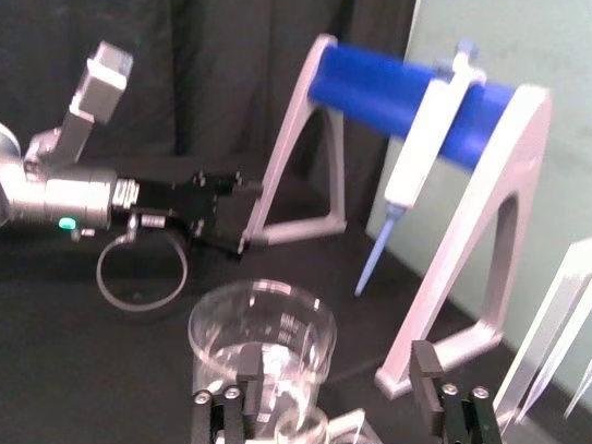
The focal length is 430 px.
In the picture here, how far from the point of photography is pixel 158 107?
2.653ft

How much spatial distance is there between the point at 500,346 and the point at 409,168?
253mm

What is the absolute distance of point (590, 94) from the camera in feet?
2.071

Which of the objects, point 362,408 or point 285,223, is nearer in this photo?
point 362,408

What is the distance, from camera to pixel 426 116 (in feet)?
1.150

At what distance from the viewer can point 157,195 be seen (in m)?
0.420

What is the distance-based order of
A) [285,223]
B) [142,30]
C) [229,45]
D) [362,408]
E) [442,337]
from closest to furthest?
[362,408], [442,337], [285,223], [142,30], [229,45]

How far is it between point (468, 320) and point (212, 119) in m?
0.617

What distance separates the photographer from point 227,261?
1.816ft

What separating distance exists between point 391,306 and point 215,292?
29.1 cm

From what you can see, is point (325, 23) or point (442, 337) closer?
point (442, 337)

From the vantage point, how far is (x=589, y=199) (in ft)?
2.149

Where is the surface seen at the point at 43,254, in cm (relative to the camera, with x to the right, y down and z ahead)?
(-29.9, 3.9, 51.2)

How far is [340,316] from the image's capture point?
0.496 meters

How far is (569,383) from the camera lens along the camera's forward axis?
73.2cm

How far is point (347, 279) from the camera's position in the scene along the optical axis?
56.4cm

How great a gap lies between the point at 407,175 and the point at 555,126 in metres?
0.475

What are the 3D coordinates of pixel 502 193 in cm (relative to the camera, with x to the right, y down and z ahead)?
(16.2, -2.2, 33.3)

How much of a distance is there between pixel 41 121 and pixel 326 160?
0.583 metres

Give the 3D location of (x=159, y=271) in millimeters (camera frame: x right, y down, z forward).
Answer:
(-162, 58, 515)

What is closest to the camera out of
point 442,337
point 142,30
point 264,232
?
point 442,337

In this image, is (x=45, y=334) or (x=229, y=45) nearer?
(x=45, y=334)

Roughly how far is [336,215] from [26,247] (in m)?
0.416
